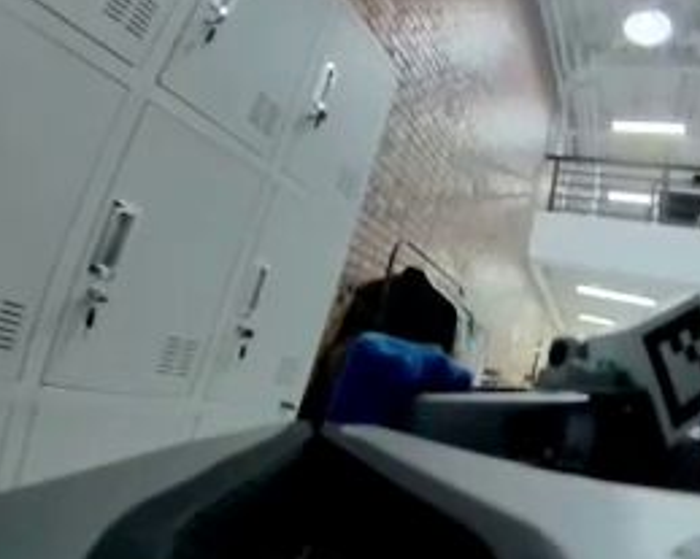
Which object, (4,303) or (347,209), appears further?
(347,209)

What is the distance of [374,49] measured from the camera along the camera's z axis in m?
0.856

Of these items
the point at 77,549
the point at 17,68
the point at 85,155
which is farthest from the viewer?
the point at 85,155

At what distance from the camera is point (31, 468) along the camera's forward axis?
1.462ft

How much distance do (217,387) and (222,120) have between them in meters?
0.456

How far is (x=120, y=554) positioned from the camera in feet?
0.165

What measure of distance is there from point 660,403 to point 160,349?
0.602 m

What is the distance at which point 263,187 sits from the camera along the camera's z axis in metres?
0.682

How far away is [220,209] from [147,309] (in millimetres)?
193

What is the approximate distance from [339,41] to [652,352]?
798 mm

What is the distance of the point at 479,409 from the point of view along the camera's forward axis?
195 millimetres

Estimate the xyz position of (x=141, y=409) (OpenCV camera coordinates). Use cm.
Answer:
(-31.6, 20.6, 57.3)

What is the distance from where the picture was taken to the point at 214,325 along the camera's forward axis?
660 mm

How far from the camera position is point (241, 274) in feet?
2.239

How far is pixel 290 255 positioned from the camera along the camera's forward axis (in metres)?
0.770

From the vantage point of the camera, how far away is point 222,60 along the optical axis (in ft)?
1.836

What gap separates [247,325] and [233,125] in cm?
35.0

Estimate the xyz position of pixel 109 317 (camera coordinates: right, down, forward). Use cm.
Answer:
(-33.0, 5.7, 50.8)

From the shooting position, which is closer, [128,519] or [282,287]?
[128,519]

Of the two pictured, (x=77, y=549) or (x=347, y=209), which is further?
(x=347, y=209)

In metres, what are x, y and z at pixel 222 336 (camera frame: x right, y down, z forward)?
(-0.217, 0.100, 0.680)

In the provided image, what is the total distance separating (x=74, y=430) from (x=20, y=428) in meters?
0.077

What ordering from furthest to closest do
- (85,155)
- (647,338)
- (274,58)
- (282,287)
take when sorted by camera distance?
(282,287) > (274,58) > (85,155) > (647,338)
